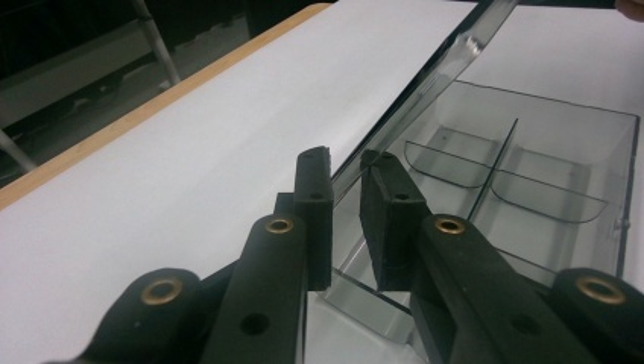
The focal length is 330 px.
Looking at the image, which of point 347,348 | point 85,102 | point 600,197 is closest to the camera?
point 347,348

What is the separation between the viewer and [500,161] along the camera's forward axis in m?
0.226

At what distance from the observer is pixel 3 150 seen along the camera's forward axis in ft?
4.292

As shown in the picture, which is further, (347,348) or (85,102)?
(85,102)

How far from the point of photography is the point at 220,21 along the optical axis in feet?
7.163

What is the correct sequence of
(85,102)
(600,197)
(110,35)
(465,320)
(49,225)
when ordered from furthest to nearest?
1. (85,102)
2. (110,35)
3. (49,225)
4. (600,197)
5. (465,320)

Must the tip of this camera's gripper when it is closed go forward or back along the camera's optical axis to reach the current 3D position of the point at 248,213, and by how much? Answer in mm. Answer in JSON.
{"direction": "forward", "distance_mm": 127}

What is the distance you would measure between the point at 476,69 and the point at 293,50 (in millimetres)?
222

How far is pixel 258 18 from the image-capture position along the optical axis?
140.8 cm

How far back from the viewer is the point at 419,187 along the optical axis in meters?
0.234

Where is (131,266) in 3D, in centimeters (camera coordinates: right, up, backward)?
(-12.6, -5.5, -21.6)

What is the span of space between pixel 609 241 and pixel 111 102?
213.0 centimetres

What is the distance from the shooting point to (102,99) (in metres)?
1.827

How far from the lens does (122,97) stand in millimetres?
1816

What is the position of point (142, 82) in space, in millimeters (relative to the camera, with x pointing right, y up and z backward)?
(-1048, 581, -1907)

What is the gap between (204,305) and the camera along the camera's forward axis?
0.201 feet

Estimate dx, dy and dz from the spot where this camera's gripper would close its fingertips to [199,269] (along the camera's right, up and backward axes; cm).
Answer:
(-8.8, -5.3, -9.7)

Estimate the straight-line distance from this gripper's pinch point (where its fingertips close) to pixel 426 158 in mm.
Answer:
159

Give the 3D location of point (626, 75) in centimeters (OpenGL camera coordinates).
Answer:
(28.6, 10.1, -30.8)

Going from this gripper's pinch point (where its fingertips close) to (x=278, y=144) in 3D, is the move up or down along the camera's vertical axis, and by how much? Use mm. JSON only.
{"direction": "up", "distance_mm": 35}

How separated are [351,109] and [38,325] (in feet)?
0.910

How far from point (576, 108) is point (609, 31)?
10.50 inches

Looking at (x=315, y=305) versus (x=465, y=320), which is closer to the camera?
(x=465, y=320)

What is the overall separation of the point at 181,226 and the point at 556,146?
275 millimetres

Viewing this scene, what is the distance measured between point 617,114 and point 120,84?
2256 millimetres

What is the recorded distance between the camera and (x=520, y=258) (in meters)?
0.187

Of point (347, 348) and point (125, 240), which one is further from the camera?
point (125, 240)
